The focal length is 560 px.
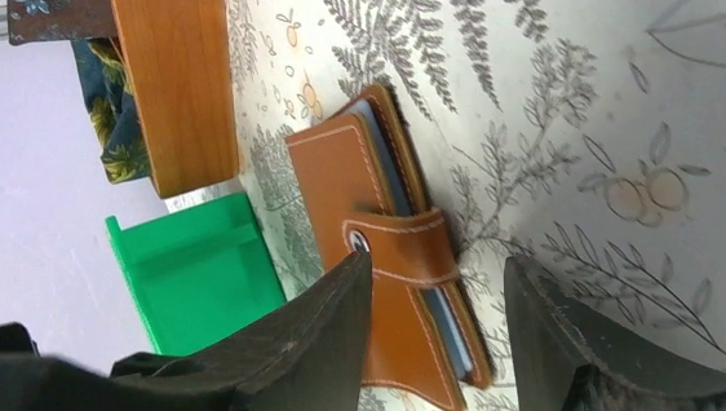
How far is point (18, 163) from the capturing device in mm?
725

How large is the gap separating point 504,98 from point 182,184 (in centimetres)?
25.9

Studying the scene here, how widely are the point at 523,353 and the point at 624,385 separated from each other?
55 millimetres

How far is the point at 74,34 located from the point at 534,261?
248 millimetres

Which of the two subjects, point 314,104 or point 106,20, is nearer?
point 314,104

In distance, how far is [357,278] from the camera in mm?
126

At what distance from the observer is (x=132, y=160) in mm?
326

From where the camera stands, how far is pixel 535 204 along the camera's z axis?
133mm

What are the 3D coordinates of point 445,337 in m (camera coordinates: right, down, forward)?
(0.026, 0.042, 0.175)

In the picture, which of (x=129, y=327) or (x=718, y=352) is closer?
(x=718, y=352)

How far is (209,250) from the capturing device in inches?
13.72

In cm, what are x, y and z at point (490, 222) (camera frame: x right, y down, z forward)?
(3.5, 0.5, 15.1)

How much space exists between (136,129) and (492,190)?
231 millimetres

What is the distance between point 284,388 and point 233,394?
1.5 centimetres

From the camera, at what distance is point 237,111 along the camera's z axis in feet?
1.07

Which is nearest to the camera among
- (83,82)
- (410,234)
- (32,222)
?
(410,234)

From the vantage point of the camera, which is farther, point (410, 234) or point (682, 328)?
point (410, 234)

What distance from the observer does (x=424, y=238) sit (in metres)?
0.16

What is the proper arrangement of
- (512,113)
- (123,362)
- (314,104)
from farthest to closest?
1. (123,362)
2. (314,104)
3. (512,113)

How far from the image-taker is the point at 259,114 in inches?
11.56

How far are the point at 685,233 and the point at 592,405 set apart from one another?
0.170ft

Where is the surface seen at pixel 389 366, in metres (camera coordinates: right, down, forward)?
(0.010, 0.059, 0.207)

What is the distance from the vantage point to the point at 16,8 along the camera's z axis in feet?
0.87
